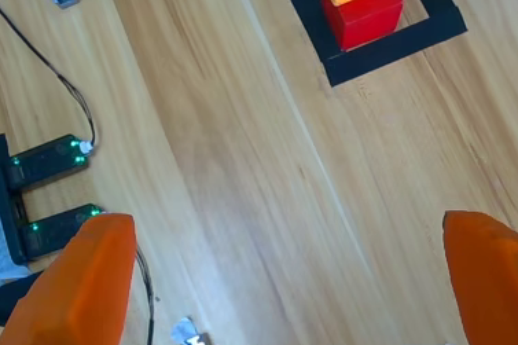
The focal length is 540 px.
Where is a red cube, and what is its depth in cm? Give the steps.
Location: (366, 18)
Endpoints: (328, 21), (402, 11)
Size in the image = sqrt((402 - 328)^2 + (21 - 11)^2) = 75 px
Real size: about 4.8 cm
Depth = focal length * real size / size in the image = 540 * 4.8 / 75 = 34.6 cm
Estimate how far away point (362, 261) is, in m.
0.35
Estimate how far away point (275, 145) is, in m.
0.37
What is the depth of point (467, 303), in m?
0.13
